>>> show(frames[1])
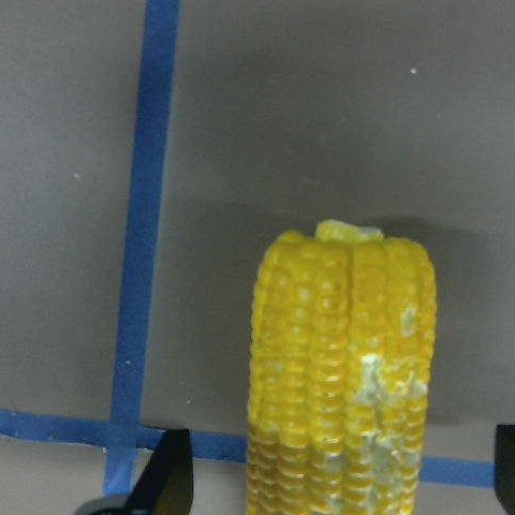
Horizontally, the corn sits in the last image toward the right.
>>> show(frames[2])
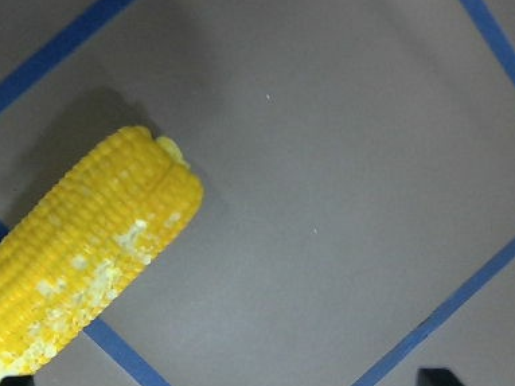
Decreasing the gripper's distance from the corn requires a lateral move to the left.
